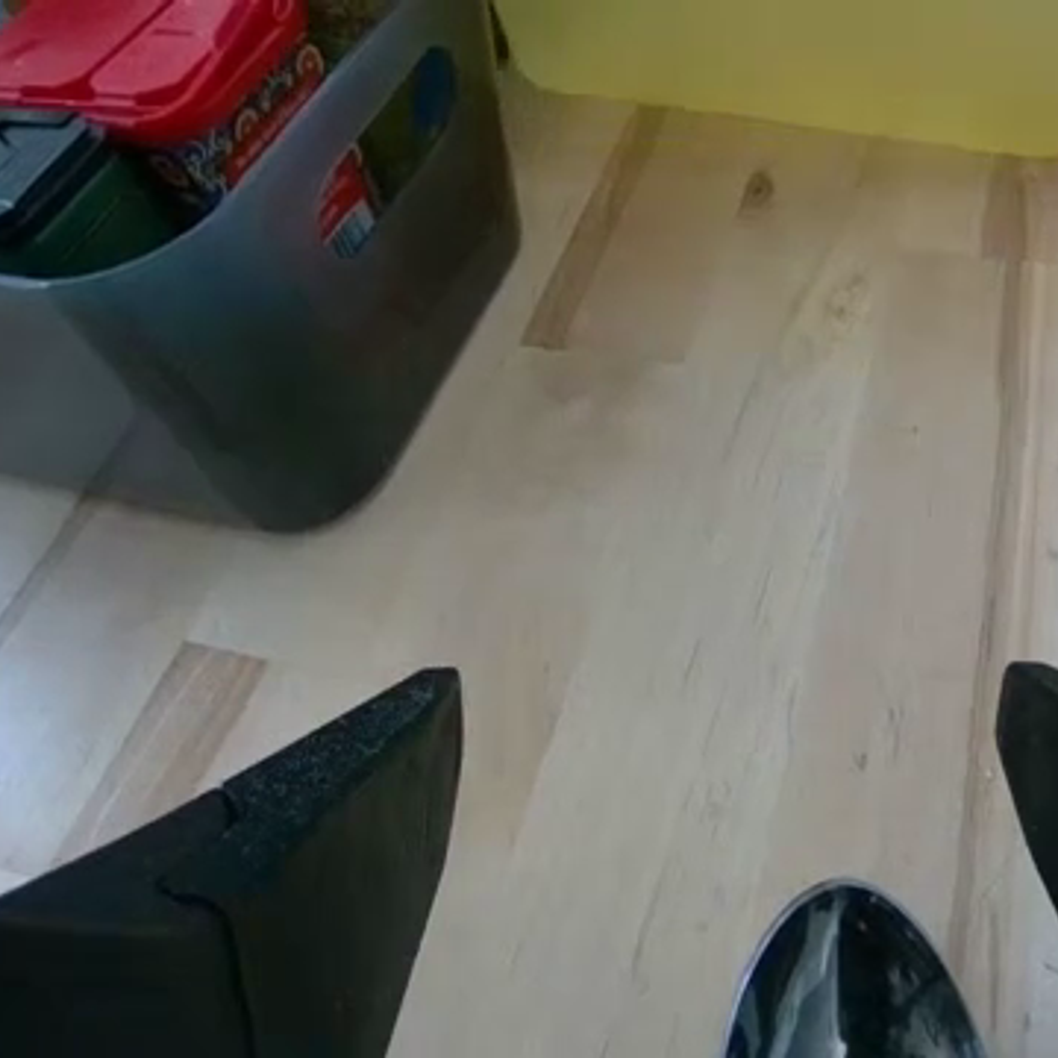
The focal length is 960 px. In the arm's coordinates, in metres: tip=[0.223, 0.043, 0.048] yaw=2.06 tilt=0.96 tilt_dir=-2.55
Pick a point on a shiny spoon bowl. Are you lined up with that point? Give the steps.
Shiny spoon bowl: pixel (853, 974)
Where the gripper would land if lowered vertically: (762, 863)
Gap right in the image ~ 0.012 m
Gap up in the image ~ -0.021 m
Image right, in the arm's axes = (cos(yaw), sin(yaw)) = (cos(2.06), sin(2.06)) = (-0.470, 0.883)
Image up, in the arm's axes = (-sin(yaw), cos(yaw)) = (-0.883, -0.470)
Move = gap right * image right + gap up * image up = 0.012 * (-0.470, 0.883) + (-0.021) * (-0.883, -0.470) = (0.013, 0.020) m
Goal = tip + move = (0.223, 0.043) + (0.013, 0.020) = (0.236, 0.063) m
Length of the move = sqrt(0.013**2 + 0.020**2) = 0.024 m
Lined up (within 0.02 m)? 0.024 >= 0.02, so no
